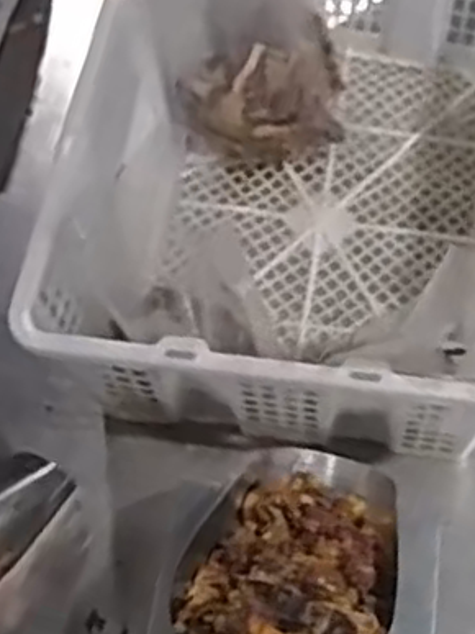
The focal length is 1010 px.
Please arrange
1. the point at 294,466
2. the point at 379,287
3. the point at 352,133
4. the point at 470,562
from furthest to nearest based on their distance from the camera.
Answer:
the point at 352,133
the point at 379,287
the point at 470,562
the point at 294,466

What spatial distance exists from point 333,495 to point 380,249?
0.983 ft

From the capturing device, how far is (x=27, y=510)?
771 millimetres

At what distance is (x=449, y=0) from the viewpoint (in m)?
0.956

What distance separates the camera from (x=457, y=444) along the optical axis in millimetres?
774

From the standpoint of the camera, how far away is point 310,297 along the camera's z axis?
2.851 ft

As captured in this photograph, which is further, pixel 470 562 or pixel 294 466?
pixel 470 562

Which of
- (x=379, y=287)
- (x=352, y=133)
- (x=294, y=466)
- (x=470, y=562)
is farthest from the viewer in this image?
(x=352, y=133)

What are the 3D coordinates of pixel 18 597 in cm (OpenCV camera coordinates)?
(-15.8, 20.4, 74.2)

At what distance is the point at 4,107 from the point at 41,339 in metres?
0.392

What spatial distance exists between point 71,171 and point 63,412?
203 mm

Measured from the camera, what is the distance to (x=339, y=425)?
2.632ft

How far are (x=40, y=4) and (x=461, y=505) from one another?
67.1cm

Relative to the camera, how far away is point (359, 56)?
100.6 centimetres

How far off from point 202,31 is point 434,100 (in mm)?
226

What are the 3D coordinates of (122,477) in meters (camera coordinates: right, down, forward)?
(-0.090, 0.127, 0.801)

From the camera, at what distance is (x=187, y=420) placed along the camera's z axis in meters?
0.820

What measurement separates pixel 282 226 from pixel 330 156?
0.294 feet

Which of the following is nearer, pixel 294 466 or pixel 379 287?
pixel 294 466

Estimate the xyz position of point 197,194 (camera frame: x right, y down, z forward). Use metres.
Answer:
(-0.034, -0.107, 0.923)

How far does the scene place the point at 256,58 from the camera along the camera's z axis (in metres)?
0.912

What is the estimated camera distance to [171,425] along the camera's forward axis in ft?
2.708
